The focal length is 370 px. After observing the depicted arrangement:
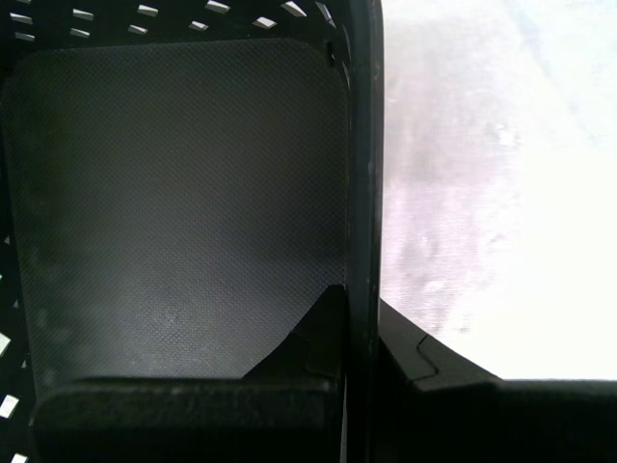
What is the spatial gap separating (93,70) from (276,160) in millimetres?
92

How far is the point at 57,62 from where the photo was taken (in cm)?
16.7

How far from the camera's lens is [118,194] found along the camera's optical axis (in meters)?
0.172

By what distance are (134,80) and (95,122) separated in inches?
1.05

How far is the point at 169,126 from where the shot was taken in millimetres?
164

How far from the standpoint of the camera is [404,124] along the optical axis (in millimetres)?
190

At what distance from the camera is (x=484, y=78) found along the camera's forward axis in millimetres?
185

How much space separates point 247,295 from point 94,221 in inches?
3.19

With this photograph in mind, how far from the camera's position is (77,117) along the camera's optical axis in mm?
170

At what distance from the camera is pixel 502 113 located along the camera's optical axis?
0.606ft

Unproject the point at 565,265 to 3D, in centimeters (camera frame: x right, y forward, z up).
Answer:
(12.6, 18.7, -1.6)

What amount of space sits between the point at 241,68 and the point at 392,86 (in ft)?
0.256

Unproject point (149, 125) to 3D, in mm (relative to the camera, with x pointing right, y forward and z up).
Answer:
(-73, 165, 48)

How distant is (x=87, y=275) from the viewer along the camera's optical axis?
180 mm

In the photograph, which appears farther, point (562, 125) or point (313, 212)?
point (562, 125)

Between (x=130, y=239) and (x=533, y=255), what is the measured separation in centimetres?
19.7

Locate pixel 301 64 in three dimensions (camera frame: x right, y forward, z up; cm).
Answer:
(-0.6, 15.2, 6.9)

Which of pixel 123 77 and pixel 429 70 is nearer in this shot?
pixel 123 77

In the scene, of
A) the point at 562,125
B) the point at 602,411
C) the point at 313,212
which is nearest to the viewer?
the point at 602,411

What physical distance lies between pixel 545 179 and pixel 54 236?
242 millimetres

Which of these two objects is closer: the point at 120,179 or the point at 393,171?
the point at 120,179

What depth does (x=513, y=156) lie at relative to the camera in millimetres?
186

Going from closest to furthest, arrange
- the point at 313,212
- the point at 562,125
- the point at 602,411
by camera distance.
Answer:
1. the point at 602,411
2. the point at 313,212
3. the point at 562,125
